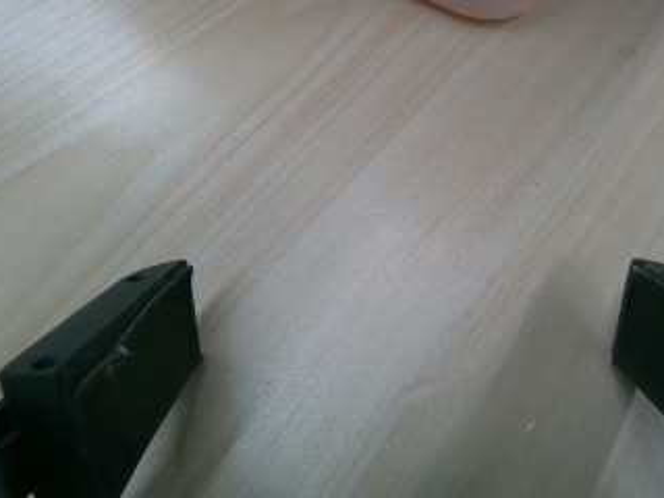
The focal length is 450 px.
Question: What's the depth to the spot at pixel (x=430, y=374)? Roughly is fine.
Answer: In this image, the depth of the spot at pixel (x=430, y=374) is roughly 0.12 m.

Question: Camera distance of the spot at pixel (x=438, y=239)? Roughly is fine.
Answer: The z-distance from the camera to the spot at pixel (x=438, y=239) is 0.14 m.

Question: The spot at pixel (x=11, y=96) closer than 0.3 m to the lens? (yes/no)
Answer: Yes

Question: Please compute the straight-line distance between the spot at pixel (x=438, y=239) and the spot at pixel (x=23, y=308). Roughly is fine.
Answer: The real-world distance between the spot at pixel (x=438, y=239) and the spot at pixel (x=23, y=308) is approximately 0.12 m.

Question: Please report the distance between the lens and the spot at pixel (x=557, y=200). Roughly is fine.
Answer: The distance between the camera and the spot at pixel (x=557, y=200) comes out to 0.14 m.

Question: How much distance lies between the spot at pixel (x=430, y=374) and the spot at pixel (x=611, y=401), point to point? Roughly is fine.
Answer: The Euclidean distance from the spot at pixel (x=430, y=374) to the spot at pixel (x=611, y=401) measures 0.05 m.

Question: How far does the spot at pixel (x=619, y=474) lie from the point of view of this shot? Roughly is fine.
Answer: The image puts the spot at pixel (x=619, y=474) at a depth of 0.11 m.

